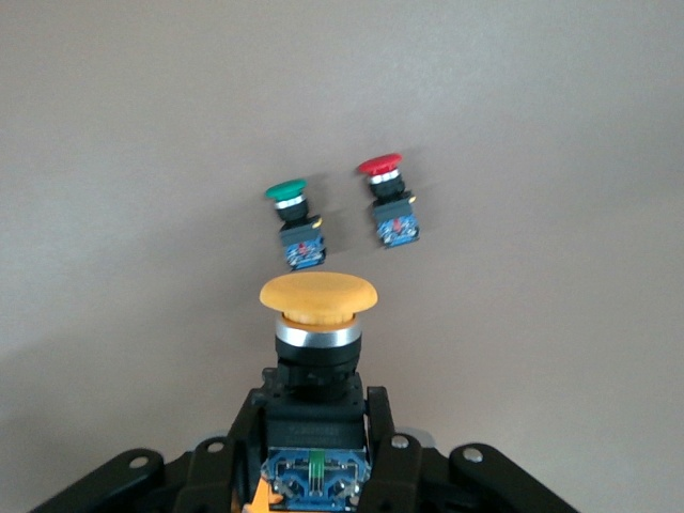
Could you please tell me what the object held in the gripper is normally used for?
It is a push button, normally pressed by hand to switch or signal a machine or circuit.
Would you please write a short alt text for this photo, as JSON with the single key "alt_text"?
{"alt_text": "A robot gripper holding a mushroom-head push button above a plain grey surface where two similar buttons lie."}
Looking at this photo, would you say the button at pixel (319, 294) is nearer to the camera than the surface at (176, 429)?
Yes
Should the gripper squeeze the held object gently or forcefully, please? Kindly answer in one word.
Gently
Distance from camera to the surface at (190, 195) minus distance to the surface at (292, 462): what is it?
About 0.259 m
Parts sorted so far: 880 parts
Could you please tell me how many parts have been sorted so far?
So far, 880 parts have been sorted.
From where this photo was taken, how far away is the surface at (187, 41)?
About 0.357 m
